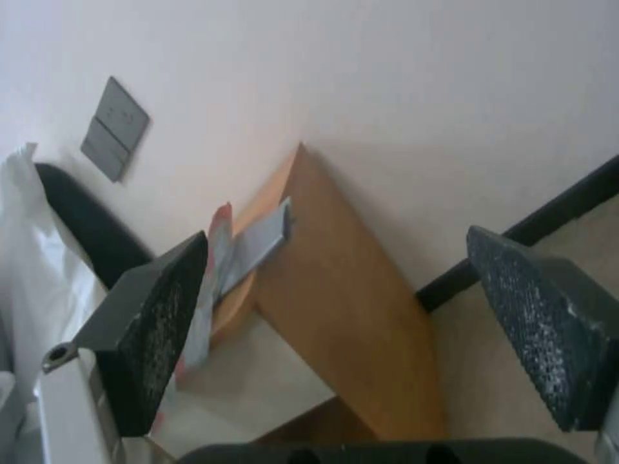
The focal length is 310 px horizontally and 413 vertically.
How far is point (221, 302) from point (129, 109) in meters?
0.430

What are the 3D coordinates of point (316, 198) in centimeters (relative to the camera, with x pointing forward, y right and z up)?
(57.2, 1.1, 4.4)

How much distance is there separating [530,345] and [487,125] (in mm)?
556

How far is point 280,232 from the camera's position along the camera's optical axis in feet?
1.183

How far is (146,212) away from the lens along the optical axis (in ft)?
2.489

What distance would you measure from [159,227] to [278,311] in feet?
1.700

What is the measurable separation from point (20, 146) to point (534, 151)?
1.035 metres

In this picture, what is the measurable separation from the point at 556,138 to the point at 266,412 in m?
0.607

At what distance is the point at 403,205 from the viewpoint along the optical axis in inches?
25.75

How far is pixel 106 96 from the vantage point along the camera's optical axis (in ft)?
2.091

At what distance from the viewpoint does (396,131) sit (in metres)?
0.589

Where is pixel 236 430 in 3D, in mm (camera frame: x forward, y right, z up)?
(495, -119, -239)

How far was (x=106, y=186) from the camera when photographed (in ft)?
2.430

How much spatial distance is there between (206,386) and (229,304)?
132mm

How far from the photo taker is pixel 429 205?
0.646m

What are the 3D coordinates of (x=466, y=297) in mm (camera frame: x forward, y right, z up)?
(706, 353, -114)

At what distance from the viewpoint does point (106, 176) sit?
0.720 m

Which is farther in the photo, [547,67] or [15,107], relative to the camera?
[15,107]

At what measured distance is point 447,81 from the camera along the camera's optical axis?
539mm

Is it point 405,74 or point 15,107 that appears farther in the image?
point 15,107
